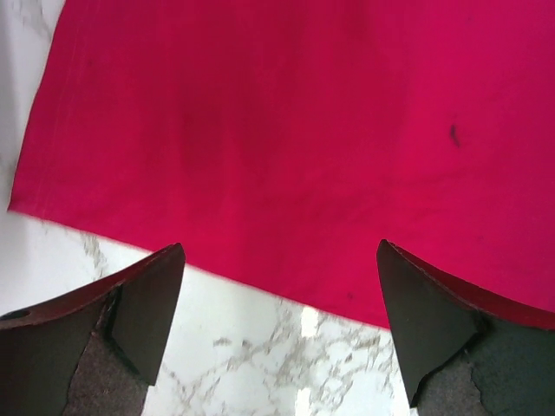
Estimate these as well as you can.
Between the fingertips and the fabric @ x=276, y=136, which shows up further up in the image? The fabric @ x=276, y=136.
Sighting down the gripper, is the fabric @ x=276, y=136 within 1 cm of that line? No.
